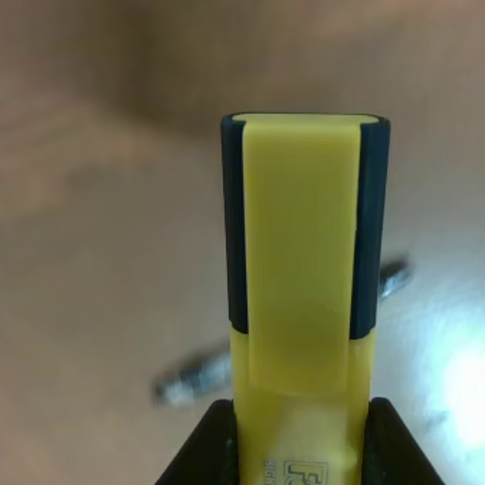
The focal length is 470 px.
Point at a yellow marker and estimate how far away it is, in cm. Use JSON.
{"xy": [304, 160], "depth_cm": 6.2}
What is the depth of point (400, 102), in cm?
21.1
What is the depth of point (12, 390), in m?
0.25
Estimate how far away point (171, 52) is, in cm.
20.7
